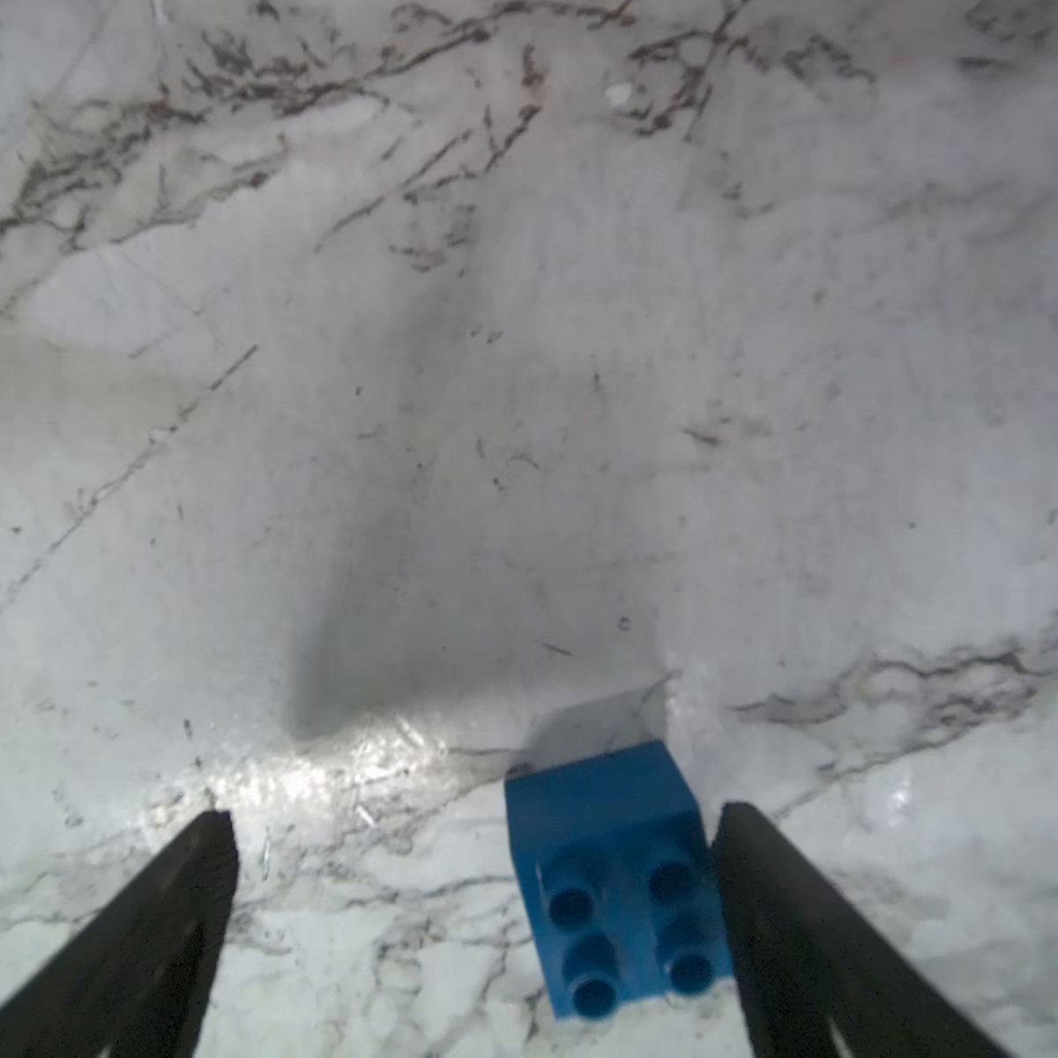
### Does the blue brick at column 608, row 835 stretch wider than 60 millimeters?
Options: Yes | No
No

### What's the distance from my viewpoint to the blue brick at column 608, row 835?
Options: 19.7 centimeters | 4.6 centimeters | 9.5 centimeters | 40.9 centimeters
9.5 centimeters

